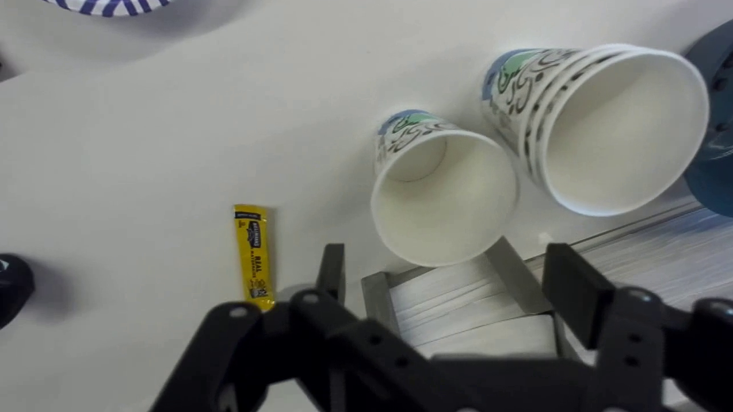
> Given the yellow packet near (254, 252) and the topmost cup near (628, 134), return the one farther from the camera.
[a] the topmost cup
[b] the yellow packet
b
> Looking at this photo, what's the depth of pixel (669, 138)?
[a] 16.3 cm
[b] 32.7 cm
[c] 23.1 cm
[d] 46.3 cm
c
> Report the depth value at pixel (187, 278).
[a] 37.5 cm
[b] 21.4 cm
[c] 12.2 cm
a
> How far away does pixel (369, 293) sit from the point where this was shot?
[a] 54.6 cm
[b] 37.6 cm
b
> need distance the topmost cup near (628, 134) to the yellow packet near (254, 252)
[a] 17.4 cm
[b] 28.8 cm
b
